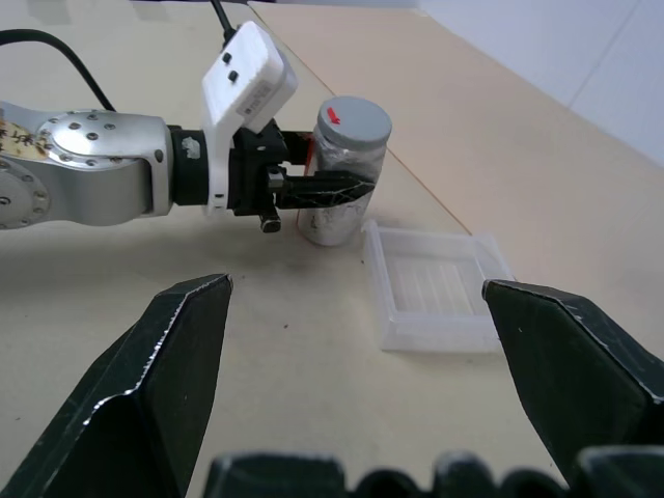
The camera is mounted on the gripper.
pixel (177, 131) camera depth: 24.9 centimeters.
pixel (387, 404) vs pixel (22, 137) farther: Pixel (387, 404).
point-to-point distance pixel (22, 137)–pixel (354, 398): 23.2 centimeters.
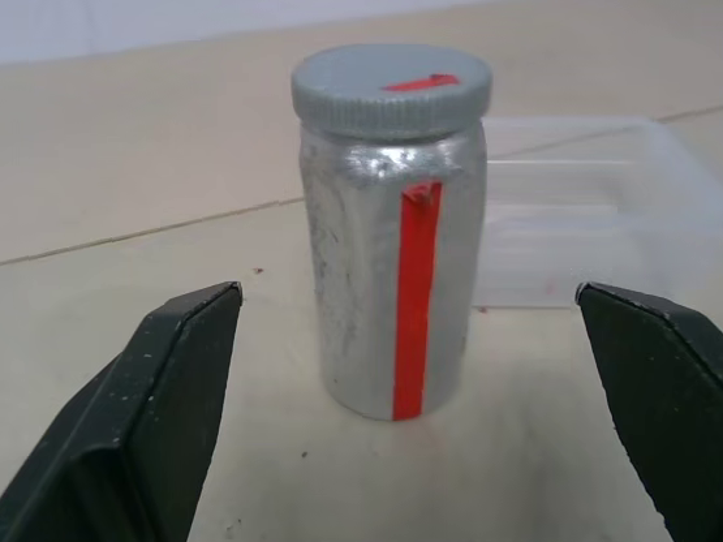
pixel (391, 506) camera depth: 14.9 centimeters.
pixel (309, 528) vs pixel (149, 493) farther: Pixel (309, 528).
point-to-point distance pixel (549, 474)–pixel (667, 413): 8.9 centimeters.
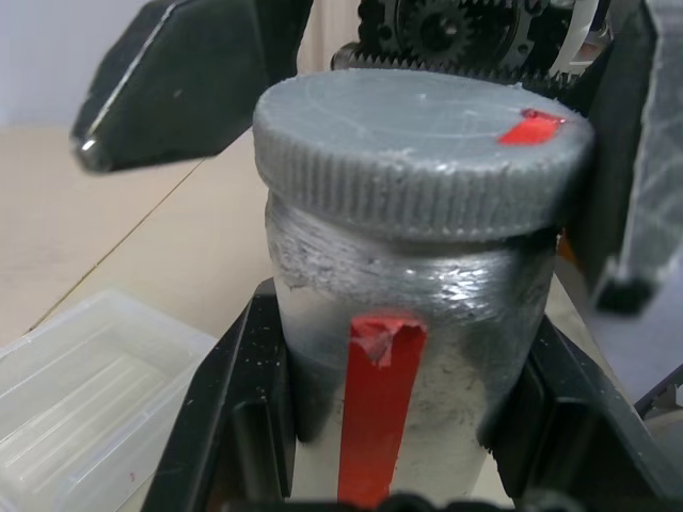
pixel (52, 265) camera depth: 35.6 centimeters.
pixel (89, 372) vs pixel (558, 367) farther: Pixel (89, 372).
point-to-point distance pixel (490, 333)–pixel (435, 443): 2.2 centimeters.
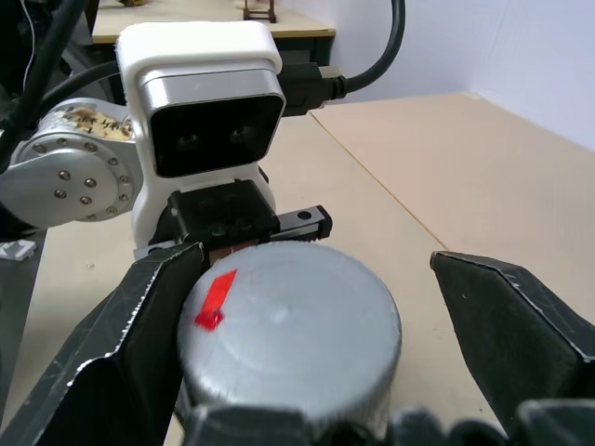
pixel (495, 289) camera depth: 7.3 centimeters.
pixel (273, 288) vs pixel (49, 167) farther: Pixel (49, 167).
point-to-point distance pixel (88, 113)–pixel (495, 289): 19.5 centimeters.
